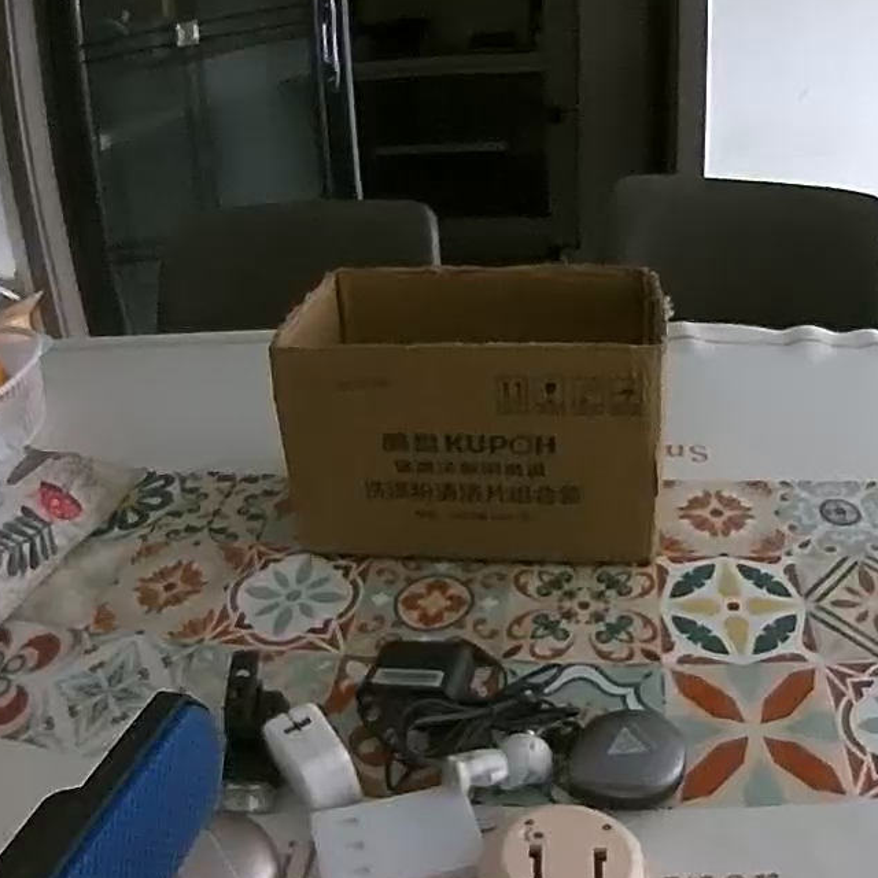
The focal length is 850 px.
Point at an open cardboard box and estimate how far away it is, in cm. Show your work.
Pixel: (469, 416)
Edges: (276, 414), (663, 414)
Span in pixels = 663 - 276 = 387 px
Physical span ≈ 23.1 cm
Depth = focal length × physical span / span in pixels = 850 × 23.1 / 387 = 50.7 cm
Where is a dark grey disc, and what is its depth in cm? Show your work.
Pixel: (622, 757)
Edges: (564, 760), (686, 760)
Span in pixels = 686 - 564 = 122 px
Physical span ≈ 5.7 cm
Depth = focal length × physical span / span in pixels = 850 × 5.7 / 122 = 39.7 cm
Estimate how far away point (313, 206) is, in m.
0.931
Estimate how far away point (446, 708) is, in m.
0.403
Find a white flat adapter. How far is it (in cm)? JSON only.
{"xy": [399, 847], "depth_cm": 34.5}
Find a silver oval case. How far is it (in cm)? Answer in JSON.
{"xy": [228, 866], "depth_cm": 31.8}
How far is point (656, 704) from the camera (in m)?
0.438
